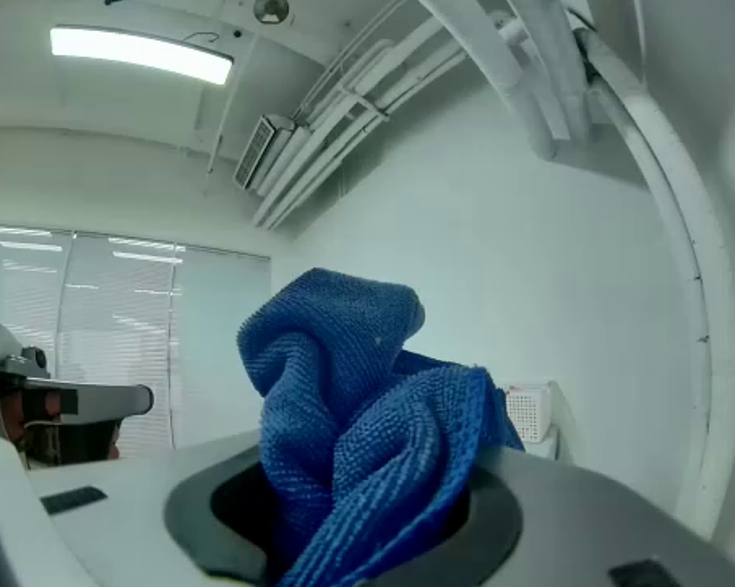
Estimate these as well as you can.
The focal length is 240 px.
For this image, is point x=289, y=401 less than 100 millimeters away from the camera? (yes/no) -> Yes
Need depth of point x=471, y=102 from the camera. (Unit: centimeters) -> 130 centimeters or so.
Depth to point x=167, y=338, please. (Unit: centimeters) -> Point x=167, y=338 sits about 190 centimeters away.
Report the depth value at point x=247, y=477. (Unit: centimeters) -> Maybe 6 centimeters.
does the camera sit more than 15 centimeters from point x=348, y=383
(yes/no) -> No
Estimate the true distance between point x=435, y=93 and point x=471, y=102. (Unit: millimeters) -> Best guess: 368 millimeters.
